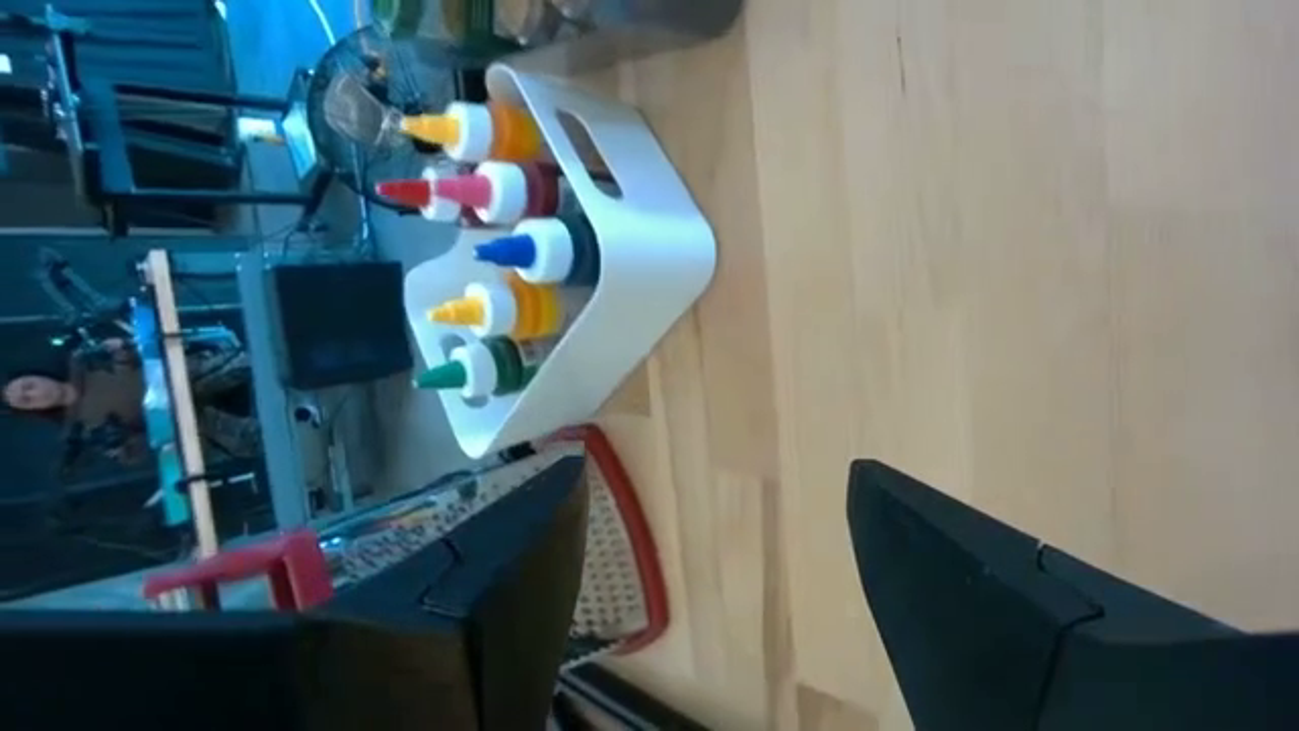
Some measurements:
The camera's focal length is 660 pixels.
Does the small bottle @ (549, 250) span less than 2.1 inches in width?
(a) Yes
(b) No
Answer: a
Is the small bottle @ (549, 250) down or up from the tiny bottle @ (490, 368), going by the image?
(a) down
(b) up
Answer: b
